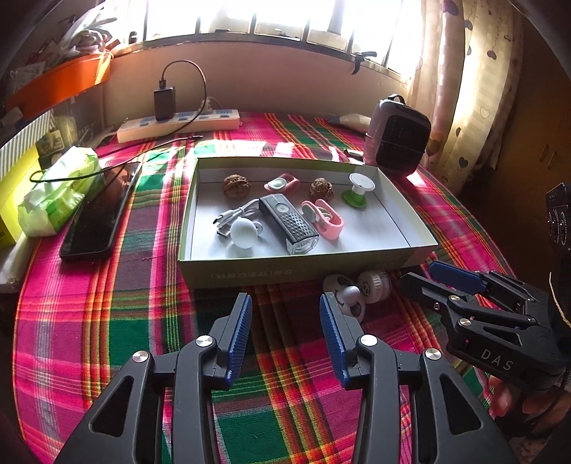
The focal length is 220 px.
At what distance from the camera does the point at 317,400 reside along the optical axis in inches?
4.61

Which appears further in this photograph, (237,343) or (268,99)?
(268,99)

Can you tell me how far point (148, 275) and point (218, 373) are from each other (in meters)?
0.13

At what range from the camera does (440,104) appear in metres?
0.36

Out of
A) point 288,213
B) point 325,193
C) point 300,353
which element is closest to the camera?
point 300,353

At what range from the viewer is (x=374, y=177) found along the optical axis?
28.7 centimetres

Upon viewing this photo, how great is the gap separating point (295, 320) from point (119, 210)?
0.20 m

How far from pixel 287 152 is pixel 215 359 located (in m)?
0.33

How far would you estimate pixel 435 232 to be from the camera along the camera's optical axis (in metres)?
0.27

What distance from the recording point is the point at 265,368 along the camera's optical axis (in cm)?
12.9

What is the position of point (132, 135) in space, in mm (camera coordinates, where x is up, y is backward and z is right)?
(205, -310, -293)

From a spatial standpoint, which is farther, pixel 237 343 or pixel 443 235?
pixel 443 235

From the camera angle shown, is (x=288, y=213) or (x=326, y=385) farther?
(x=288, y=213)

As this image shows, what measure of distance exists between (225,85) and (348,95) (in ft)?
1.16

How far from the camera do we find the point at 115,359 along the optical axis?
105mm

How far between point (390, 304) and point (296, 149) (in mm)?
288

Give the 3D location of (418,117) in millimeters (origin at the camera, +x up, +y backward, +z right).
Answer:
(208, -273, 221)

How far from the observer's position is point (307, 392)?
120 mm

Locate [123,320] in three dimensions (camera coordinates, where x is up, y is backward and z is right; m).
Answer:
(-0.059, -0.126, -0.123)

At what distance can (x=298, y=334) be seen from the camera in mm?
148

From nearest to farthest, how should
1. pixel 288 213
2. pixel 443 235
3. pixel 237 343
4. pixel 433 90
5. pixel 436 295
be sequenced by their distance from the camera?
pixel 237 343 → pixel 436 295 → pixel 288 213 → pixel 443 235 → pixel 433 90

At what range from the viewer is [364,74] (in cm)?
48.0

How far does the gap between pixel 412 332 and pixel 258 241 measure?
0.16m
